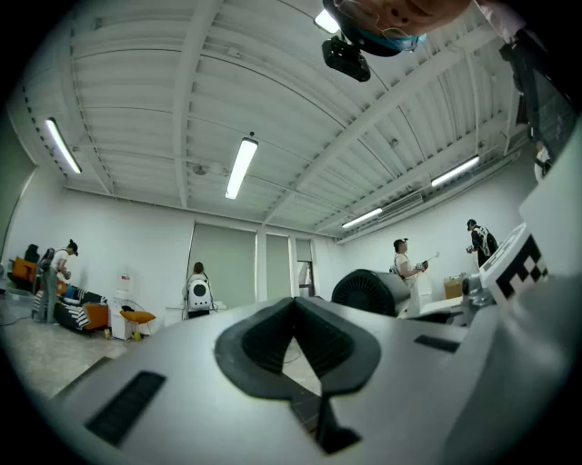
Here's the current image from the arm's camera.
- What is the depth value of the point at 274,196?
- Maybe 2.74m.
- Which is more close to camera, the point at 264,284 or the point at 313,252?
- The point at 264,284 is in front.
- Who is nearer to the camera, the point at 235,175 or the point at 234,206?
- It looks like the point at 235,175 is nearer.
- As seen in the photo, which lies farther from the camera: the point at 326,218 or the point at 331,105?
- The point at 326,218 is more distant.
- How far apart are the point at 326,218 and the point at 235,175 in real space, point to point?
- approx 2.76m
- How far is the point at 234,206 located from the point at 313,252?
- About 2.61m, straight-line.
- The point at 274,196 and the point at 264,284: distance?
- roughly 2.00m
